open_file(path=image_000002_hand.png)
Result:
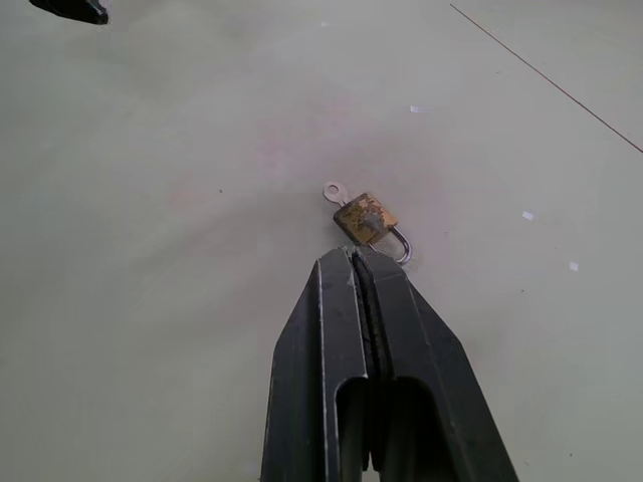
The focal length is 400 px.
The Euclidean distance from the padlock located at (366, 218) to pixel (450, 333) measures 13.7cm.
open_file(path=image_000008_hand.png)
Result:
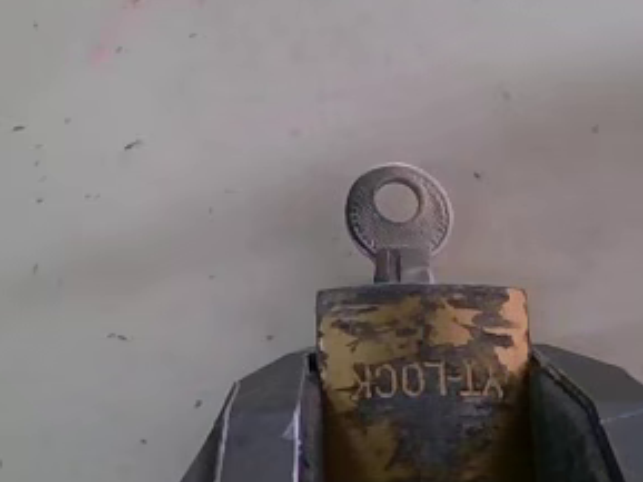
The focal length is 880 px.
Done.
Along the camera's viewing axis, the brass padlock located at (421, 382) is 9.1cm out.
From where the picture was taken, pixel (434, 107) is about 12.0cm away.
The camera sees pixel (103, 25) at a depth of 12.8cm.
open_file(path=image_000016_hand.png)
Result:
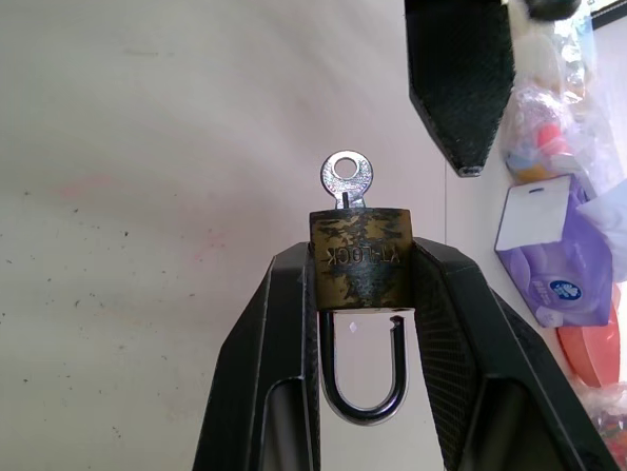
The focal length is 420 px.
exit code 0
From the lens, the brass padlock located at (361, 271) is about 9.3cm away.
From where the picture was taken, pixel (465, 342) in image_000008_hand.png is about 9.2cm away.
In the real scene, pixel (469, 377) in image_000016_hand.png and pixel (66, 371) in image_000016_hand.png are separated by 12.0cm, point to point.
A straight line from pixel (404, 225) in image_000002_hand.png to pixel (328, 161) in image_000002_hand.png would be 5.5cm long.
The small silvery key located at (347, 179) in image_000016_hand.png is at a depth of 11.1cm.
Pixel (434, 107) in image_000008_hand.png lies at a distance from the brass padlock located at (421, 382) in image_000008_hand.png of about 4.4cm.
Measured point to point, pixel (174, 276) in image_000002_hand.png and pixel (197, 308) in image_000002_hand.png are 2.0cm apart.
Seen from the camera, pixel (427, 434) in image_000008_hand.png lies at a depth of 8.9cm.
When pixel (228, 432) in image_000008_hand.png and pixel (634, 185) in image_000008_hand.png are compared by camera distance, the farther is pixel (634, 185) in image_000008_hand.png.
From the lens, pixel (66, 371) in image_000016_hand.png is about 12.6cm away.
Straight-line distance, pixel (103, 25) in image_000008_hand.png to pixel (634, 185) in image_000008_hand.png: 7.6cm.
